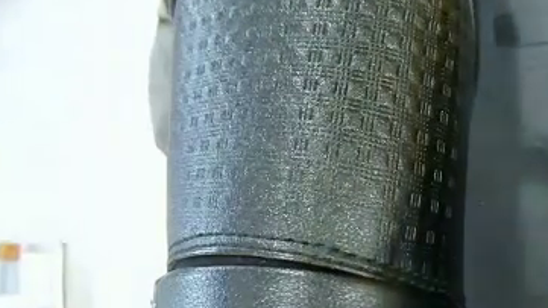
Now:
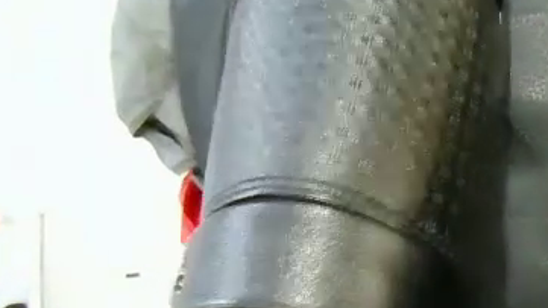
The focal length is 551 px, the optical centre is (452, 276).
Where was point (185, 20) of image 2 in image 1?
hidden
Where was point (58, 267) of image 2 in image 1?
[82, 295]
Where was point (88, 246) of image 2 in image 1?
[113, 274]
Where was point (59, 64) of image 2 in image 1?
[80, 96]
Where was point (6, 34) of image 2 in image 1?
[24, 65]
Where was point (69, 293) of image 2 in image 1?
out of view
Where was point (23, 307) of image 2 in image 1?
out of view
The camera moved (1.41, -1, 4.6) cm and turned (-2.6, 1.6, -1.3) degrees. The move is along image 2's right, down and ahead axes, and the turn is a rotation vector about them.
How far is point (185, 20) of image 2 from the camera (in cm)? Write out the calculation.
Same point in image 1: hidden, so can't triangulate
Depth ≈ 52.1 cm
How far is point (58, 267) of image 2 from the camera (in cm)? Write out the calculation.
Same point in image 1: (82, 295)
Lens distortion: too large to triangulate
Depth ≈ 179.2 cm
